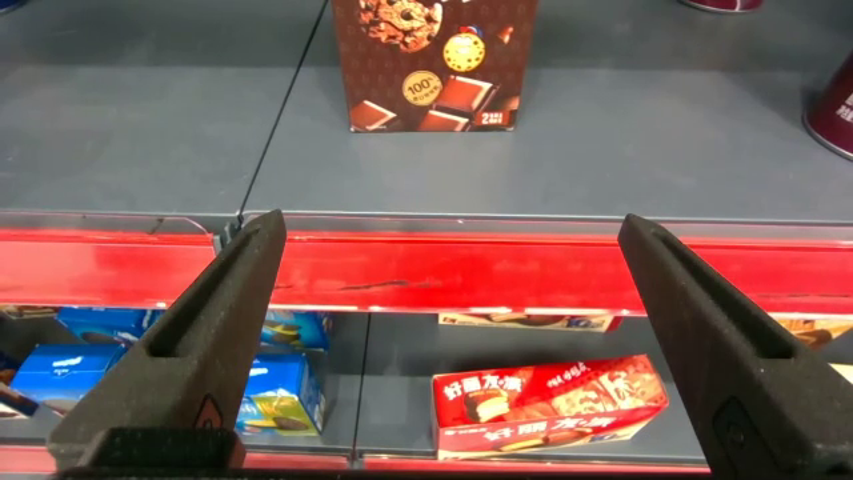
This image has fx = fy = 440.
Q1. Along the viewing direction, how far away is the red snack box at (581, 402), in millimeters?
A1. 464

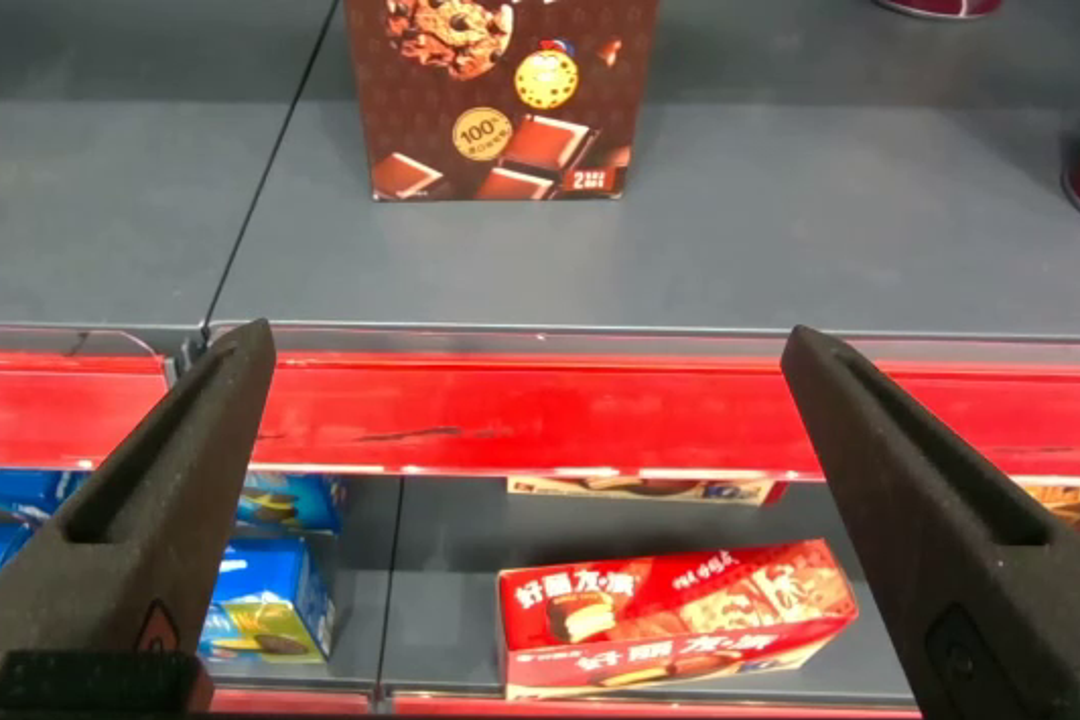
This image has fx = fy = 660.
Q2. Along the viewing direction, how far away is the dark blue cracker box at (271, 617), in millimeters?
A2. 473

